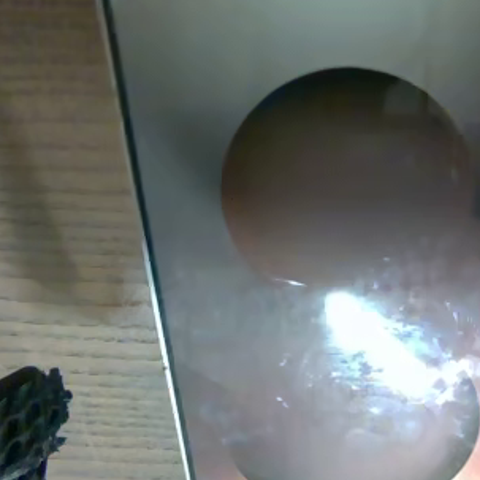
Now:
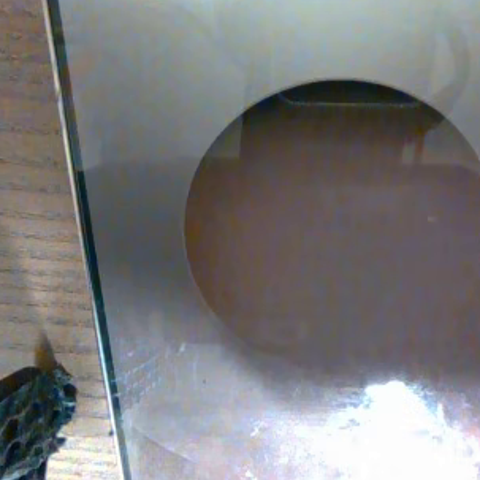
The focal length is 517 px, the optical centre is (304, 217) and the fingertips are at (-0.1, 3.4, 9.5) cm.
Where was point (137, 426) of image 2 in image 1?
[185, 363]
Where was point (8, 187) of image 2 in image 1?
[71, 171]
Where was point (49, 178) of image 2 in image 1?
[107, 160]
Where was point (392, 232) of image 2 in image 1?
[388, 191]
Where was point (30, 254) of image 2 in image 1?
[92, 224]
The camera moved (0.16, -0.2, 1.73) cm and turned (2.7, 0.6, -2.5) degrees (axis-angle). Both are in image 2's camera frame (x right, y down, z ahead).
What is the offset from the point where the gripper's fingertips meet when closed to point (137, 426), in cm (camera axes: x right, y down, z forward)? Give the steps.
Same point in image 1: (185, 363)
Lens distortion: small
Without the rotation = (185, 363) rotated by (-2.7, -0.6, 2.5) degrees = (171, 385)
Disparity in y = 385 - 426 = -41 px
Pixels from centre = 385 - 217 = 168 px
Depth = (focal length * move down - pixels from centre * move ahead) / disparity = (517 * (-0.2) - 168 * 1.73) / (-41) = (-103.4 - 290.64) / (-41) = -394.04 / (-41) = 9.6 cm
Right of the camera = (x - centre x) * depth / focal length = (137 - 304) * 9.6 / 517 = -3.1 cm
Down from the camera = (y - centre y) * depth / focal length = (426 - 217) * 9.6 / 517 = 3.9 cm
Offset = (right, down, depth) - fingertips = (-3.1, 3.9, 9.6) - (-0.1, 3.4, 9.5) = (-3.0, 0.5, 0.1) cm
Between the fingers? maybe
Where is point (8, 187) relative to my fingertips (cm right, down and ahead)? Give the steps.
Same point in image 1: (71, 171)
Lens distortion: small
Without the rotation = (71, 171) rotated by (-2.7, -0.6, 2.5) degrees = (67, 185)
Disparity in x = 67 - 8 = 59 px
Pixels from centre = 67 - 304 = -237 px
Depth = (focal length * move right - pixels from centre * move ahead) / disparity = (517 * 0.16 - (-237) * 1.73) / 59 = (82.72 - (-410.01)) / 59 = 492.73 / 59 = 8.4 cm
Right of the camera = (x - centre x) * depth / focal length = (8 - 304) * 8.4 / 517 = -4.8 cm
Down from the camera = (y - centre y) * depth / focal length = (187 - 217) * 8.4 / 517 = -0.5 cm
Offset = (right, down, depth) - fingertips = (-4.8, -0.5, 8.4) - (-0.1, 3.4, 9.5) = (-4.7, -3.9, -1.1) cm
Between the fingers? no
